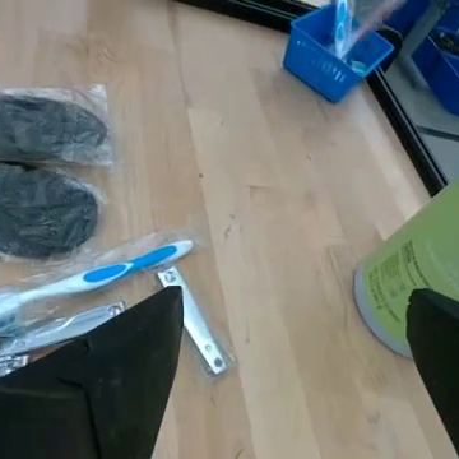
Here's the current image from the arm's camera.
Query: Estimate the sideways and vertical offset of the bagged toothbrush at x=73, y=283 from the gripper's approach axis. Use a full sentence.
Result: The alignment correction needed for the bagged toothbrush at x=73, y=283 in the gripper's own frame is 123 mm left and 66 mm down.
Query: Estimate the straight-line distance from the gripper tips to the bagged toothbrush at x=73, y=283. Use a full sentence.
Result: Right now, the bagged toothbrush at x=73, y=283 is 194 mm from the gripper tips.
